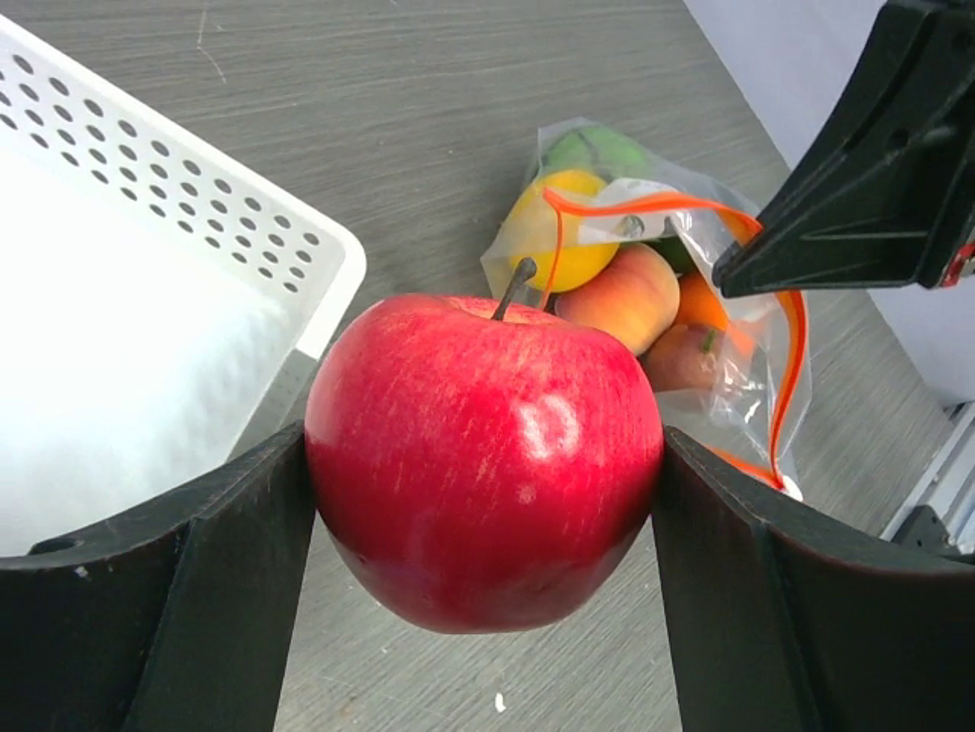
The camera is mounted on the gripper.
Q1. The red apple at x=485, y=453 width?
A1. Around 7.1 cm.

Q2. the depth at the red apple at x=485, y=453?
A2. Around 10.1 cm.

